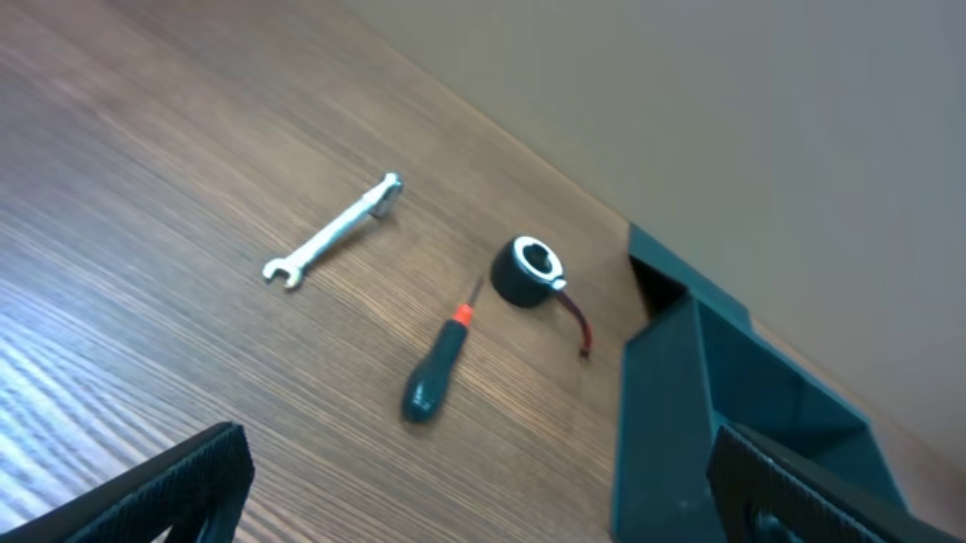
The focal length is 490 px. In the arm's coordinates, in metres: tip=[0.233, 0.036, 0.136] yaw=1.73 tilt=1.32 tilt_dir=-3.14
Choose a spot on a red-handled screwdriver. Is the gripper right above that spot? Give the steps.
Red-handled screwdriver: pixel (427, 383)
Spot straight below the gripper: below the picture
Offset right in the picture ≈ 0.047 m
Offset up in the picture ≈ 0.111 m
Picture right, in the arm's axes = (cos(yaw), sin(yaw)) = (cos(1.73), sin(1.73)) = (-0.159, 0.987)
Picture up, in the arm's axes = (-sin(yaw), cos(yaw)) = (-0.987, -0.159)
Move = offset right × picture right + offset up × picture up = 0.047 × (-0.159, 0.987) + 0.111 × (-0.987, -0.159) = (-0.117, 0.029) m
Target = tip + move = (0.233, 0.036) + (-0.117, 0.029) = (0.116, 0.065) m
Length of the move = √((-0.117)² + 0.029²) = 0.121 m
Lined up (within 0.02 m)? 0.121 ≥ 0.02, so no
